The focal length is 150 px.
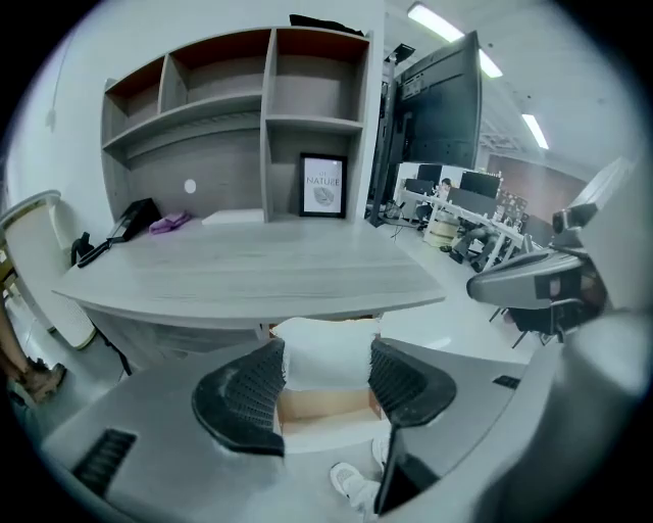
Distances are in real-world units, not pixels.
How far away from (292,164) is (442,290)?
1.724ft

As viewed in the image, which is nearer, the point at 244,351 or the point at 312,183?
the point at 244,351

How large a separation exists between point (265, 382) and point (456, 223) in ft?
10.15

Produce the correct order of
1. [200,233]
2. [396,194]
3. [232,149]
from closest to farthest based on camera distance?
[200,233] < [232,149] < [396,194]

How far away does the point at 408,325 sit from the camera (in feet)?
3.31

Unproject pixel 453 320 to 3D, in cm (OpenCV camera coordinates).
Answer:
(109.9, 50.1, 103.3)

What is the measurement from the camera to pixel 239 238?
31.2 centimetres

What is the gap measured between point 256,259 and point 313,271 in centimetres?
9.9

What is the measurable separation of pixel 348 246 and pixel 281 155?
37.9cm

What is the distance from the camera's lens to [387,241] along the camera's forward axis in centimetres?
36.1

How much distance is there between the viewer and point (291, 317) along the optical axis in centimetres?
15.8

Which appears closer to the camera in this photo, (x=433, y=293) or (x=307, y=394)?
(x=433, y=293)

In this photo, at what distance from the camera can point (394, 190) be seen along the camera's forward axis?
3077mm

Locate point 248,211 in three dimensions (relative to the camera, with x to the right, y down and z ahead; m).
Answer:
(-0.256, -0.167, 0.473)

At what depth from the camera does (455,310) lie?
1.12 m

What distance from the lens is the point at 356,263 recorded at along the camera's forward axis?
0.26m

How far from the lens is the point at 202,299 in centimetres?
15.8

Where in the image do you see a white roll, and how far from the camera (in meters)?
[323,352], 0.086 meters
